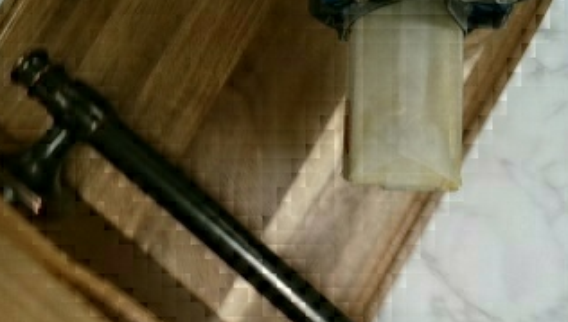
depth from camera for the board at 200,63
A) 55.0 centimeters B) 37.1 centimeters C) 25.0 centimeters D) 81.6 centimeters
B
depth from camera for the black bar handle at 200,216
A) 47.1 centimeters B) 72.5 centimeters C) 30.6 centimeters D) 111.7 centimeters
C
depth from camera for the surface at 18,283
A) 65.6 centimeters B) 119.3 centimeters C) 36.1 centimeters D) 216.9 centimeters
C
depth from camera for the surface at 435,220
A) 401.5 centimeters B) 185.2 centimeters C) 85.5 centimeters D) 39.4 centimeters
D
depth from camera for the surface at 49,285
A) 60.1 centimeters B) 36.1 centimeters
B
